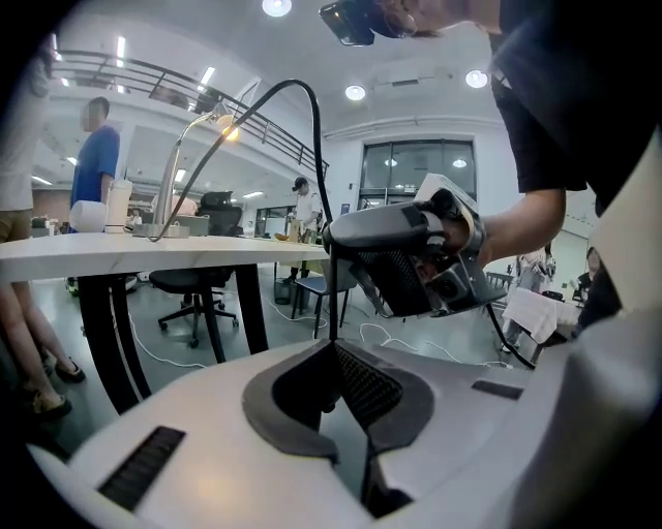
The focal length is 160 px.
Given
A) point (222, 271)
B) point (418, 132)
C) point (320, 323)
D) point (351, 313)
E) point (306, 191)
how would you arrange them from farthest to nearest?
point (418, 132) > point (306, 191) > point (351, 313) > point (320, 323) > point (222, 271)

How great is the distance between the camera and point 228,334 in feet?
3.386

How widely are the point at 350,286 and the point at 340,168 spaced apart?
15.878 ft

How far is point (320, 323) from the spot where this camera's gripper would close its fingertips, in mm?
1436

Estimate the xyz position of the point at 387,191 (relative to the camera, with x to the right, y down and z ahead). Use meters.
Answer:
(1.683, -2.170, 4.264)

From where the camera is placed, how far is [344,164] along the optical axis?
4.652m

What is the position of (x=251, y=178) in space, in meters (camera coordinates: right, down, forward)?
(-2.100, -2.289, 3.581)

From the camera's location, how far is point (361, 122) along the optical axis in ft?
12.871

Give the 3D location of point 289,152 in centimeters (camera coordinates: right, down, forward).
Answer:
(-113.0, -302.7, 361.3)

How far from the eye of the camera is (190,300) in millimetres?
933

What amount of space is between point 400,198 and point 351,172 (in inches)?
70.91

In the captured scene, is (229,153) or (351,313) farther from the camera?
(229,153)

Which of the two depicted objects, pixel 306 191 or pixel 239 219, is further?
pixel 306 191

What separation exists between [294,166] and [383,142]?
10.075 feet

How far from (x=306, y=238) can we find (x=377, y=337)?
4.677 ft

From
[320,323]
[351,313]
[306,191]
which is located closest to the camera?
[320,323]

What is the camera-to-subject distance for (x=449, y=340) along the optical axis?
1278 millimetres

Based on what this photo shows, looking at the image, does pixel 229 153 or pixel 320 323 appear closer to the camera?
pixel 320 323

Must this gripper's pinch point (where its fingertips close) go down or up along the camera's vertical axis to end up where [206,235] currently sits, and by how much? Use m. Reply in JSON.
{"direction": "up", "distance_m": 0.163}

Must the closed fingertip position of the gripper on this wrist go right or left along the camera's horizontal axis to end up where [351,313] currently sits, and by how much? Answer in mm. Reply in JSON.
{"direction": "right", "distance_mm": 224}

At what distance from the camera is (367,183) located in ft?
15.358

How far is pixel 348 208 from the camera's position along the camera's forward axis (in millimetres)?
4711

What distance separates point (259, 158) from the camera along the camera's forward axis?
110.12 inches

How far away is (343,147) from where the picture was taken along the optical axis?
4.613m

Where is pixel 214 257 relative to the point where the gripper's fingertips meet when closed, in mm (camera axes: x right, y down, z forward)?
(-119, -59, 19)

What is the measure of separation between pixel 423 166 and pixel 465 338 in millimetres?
4564

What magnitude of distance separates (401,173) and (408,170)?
0.197 meters
